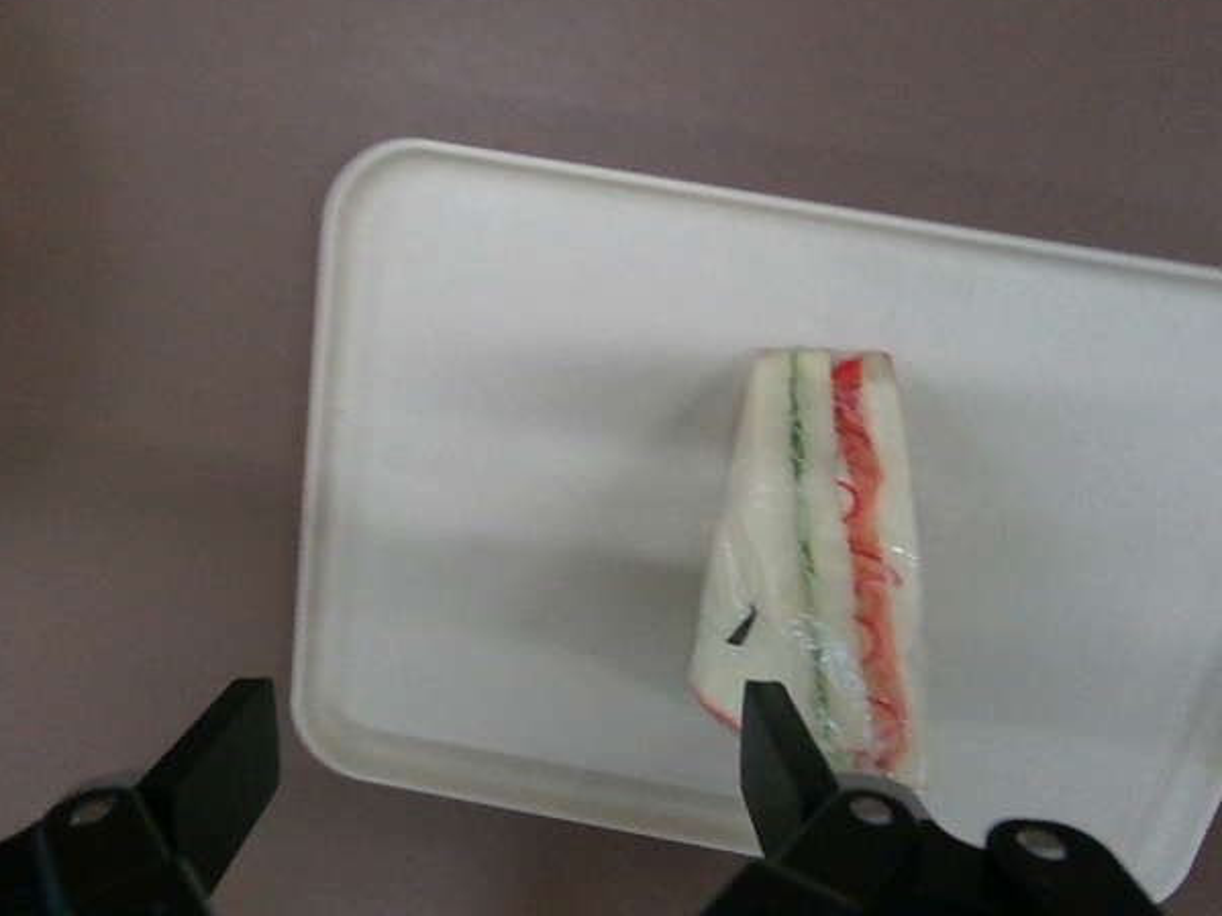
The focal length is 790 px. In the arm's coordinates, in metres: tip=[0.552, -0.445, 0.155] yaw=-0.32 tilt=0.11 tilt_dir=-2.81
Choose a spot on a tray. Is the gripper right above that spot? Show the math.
Tray: pixel (508, 468)
Going straight down, the gripper lands at: (575, 481)
Error right in the image ≈ -0.026 m
Error up in the image ≈ 0.005 m
Image right, in the arm's axes = (cos(yaw), sin(yaw)) = (cos(-0.32), sin(-0.32)) = (0.949, -0.315)
Image up, in the arm's axes = (-sin(yaw), cos(yaw)) = (0.315, 0.949)
Move = error right × image right + error up × image up = -0.026 × (0.949, -0.315) + 0.005 × (0.315, 0.949) = (-0.023, 0.013) m
Target = tip + move = (0.552, -0.445) + (-0.023, 0.013) = (0.529, -0.432) m
Distance to move = √((-0.023)² + 0.013²) = 0.026 m
Lined up (within 0.02 m)? 0.026 ≥ 0.02, so no
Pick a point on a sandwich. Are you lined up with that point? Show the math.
Sandwich: pixel (825, 572)
Going straight down, the gripper lands at: (575, 481)
Error right in the image ≈ 0.081 m
Error up in the image ≈ -0.006 m
Image right, in the arm's axes = (cos(yaw), sin(yaw)) = (cos(-0.32), sin(-0.32)) = (0.949, -0.315)
Image up, in the arm's axes = (-sin(yaw), cos(yaw)) = (0.315, 0.949)
Move = error right × image right + error up × image up = 0.081 × (0.949, -0.315) + (-0.006) × (0.315, 0.949) = (0.075, -0.031) m
Target = tip + move = (0.552, -0.445) + (0.075, -0.031) = (0.627, -0.476) m
Distance to move = √(0.075² + (-0.031)²) = 0.081 m
Lined up (within 0.02 m)? 0.081 ≥ 0.02, so no
